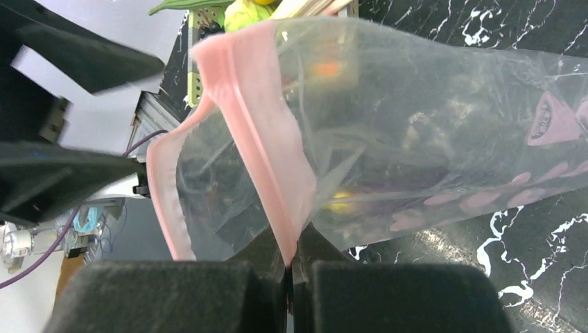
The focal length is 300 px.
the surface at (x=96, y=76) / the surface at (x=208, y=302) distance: 0.25 metres
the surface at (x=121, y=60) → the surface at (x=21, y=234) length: 0.80 metres
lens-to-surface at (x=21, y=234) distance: 0.74 metres
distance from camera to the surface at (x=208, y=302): 0.03 metres
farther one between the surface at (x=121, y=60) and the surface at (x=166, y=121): the surface at (x=166, y=121)
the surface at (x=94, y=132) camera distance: 0.72 metres
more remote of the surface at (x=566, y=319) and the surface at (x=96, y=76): the surface at (x=566, y=319)
